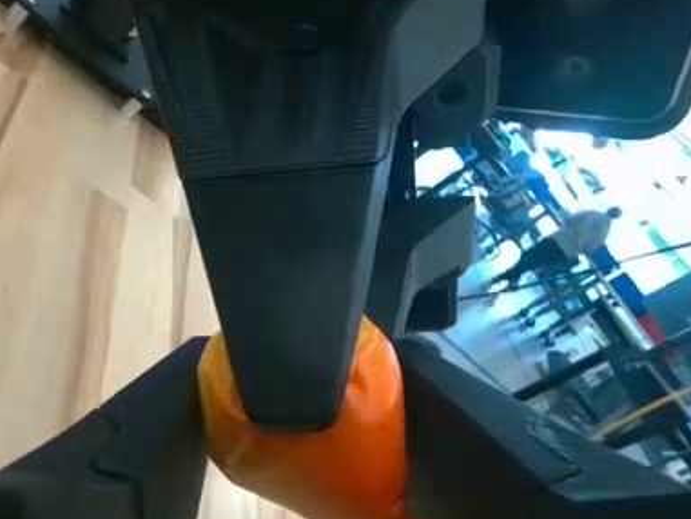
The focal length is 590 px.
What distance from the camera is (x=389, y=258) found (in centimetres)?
12.8

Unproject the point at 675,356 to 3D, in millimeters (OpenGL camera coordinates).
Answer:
(1410, -422, -2786)

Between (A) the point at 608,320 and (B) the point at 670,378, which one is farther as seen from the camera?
(A) the point at 608,320

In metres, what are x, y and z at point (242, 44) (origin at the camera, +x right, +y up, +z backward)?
(-0.016, 0.033, -0.089)

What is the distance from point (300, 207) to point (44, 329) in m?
0.245

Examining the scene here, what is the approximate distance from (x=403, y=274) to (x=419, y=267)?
0.012m

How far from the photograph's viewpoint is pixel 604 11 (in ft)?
0.446

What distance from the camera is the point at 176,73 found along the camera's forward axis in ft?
0.288

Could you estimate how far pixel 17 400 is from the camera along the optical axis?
0.240m

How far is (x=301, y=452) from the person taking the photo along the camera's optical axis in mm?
76

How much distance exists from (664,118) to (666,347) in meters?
3.021

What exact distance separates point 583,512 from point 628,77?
117mm

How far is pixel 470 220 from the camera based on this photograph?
5.81 inches

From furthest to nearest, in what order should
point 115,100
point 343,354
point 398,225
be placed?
point 115,100
point 398,225
point 343,354

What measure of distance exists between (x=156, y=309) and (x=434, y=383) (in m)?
0.302

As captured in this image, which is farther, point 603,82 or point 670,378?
point 670,378

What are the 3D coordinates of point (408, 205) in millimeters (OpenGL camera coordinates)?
(14, 12, -141)

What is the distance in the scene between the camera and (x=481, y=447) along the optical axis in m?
0.074

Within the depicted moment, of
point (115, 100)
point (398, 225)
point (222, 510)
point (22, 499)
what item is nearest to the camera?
point (22, 499)

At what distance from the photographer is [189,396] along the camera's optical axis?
0.263 feet

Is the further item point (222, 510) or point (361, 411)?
point (222, 510)

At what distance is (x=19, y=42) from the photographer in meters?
0.393

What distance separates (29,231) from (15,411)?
0.109 meters
